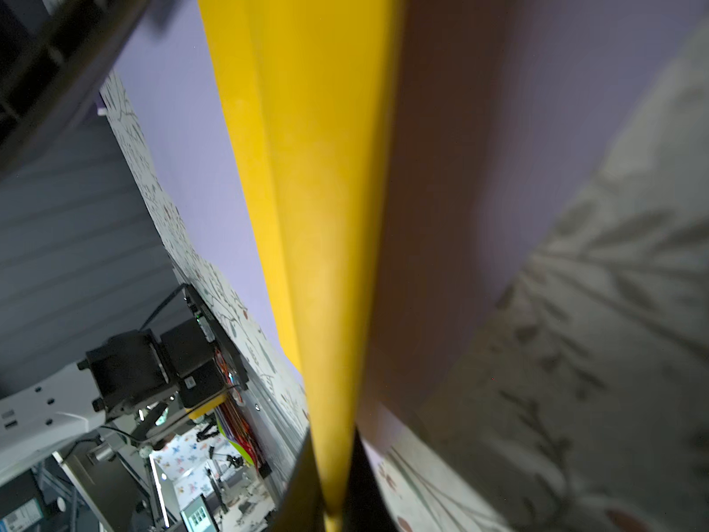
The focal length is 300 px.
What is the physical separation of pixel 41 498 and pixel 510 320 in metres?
1.193

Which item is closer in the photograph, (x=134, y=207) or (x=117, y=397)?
(x=117, y=397)

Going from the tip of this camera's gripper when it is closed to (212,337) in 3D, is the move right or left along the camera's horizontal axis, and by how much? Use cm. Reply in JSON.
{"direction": "left", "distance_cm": 18.7}

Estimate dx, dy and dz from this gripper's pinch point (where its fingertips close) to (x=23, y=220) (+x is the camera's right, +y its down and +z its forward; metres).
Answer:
(-0.543, -0.119, 0.360)

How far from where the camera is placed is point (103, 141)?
0.491 m

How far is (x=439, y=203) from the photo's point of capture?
0.052 m

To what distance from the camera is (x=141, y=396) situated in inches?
13.26

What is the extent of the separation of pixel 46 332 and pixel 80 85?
2.298 ft

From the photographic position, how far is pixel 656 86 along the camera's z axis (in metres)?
0.029

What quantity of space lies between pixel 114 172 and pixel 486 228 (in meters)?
0.676

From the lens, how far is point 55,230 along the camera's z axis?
1.595 ft

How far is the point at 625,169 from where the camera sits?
3.3 centimetres

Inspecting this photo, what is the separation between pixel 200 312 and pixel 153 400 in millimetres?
112

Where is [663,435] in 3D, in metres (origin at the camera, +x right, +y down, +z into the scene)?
(0.040, 0.020, 0.041)

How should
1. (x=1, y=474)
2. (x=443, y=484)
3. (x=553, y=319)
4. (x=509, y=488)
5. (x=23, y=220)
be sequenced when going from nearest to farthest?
(x=553, y=319) < (x=509, y=488) < (x=443, y=484) < (x=1, y=474) < (x=23, y=220)

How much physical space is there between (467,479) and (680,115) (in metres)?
0.083

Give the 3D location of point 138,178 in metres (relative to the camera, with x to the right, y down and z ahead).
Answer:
(-0.333, -0.125, 0.435)

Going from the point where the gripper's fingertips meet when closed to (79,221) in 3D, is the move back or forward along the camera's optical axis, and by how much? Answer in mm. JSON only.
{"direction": "forward", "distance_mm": 409}

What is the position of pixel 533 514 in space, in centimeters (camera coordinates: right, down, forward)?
(3.8, 4.9, 6.7)

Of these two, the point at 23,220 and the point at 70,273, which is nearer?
the point at 23,220

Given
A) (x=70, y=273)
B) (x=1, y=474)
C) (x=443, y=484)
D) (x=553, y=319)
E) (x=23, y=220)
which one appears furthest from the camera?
(x=70, y=273)

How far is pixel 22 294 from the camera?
1.586 ft

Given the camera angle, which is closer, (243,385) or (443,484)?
(443,484)

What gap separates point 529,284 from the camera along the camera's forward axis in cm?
4.6

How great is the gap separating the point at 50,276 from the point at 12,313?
8.0 centimetres

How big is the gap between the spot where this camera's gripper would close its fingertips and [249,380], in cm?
30.8

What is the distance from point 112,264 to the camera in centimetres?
56.0
